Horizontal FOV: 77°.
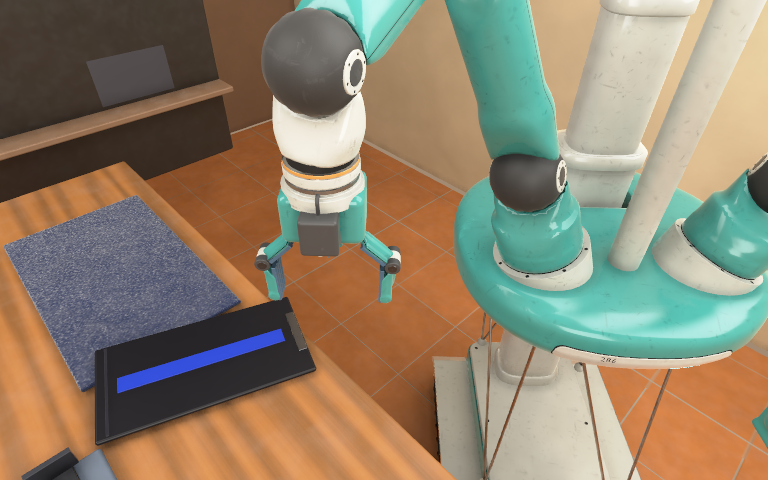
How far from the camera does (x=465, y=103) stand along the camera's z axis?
222.0 centimetres

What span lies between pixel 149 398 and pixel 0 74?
0.95 m

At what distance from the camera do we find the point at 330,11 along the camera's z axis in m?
0.34

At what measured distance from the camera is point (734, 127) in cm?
149.3

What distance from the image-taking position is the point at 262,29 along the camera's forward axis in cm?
275.8

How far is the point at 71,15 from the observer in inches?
46.02

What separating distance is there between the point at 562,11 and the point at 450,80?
1.998 ft

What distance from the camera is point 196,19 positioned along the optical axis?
4.517 ft

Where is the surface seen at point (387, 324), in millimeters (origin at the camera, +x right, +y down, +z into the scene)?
(13, 314, 1783)

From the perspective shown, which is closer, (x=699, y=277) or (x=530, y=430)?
(x=699, y=277)

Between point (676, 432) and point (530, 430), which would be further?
point (676, 432)

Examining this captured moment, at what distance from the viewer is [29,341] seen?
29.93 inches

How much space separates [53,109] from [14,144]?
0.13 meters

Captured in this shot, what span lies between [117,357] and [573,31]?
1739 millimetres

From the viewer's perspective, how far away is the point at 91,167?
136.7cm

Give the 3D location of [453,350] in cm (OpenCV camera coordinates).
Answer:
(24.5, 39.0, 169.6)

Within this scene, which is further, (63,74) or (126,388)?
(63,74)

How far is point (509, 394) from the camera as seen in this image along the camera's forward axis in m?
1.32

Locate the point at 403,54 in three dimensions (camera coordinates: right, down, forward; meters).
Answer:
(0.096, -0.914, 2.368)

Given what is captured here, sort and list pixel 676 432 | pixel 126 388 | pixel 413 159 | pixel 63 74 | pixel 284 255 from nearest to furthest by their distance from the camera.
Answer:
1. pixel 126 388
2. pixel 63 74
3. pixel 676 432
4. pixel 284 255
5. pixel 413 159

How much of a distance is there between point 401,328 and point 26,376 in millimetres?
1220

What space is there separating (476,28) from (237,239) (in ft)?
5.91

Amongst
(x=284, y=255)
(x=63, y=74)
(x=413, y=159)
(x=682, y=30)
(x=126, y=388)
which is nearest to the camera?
(x=126, y=388)
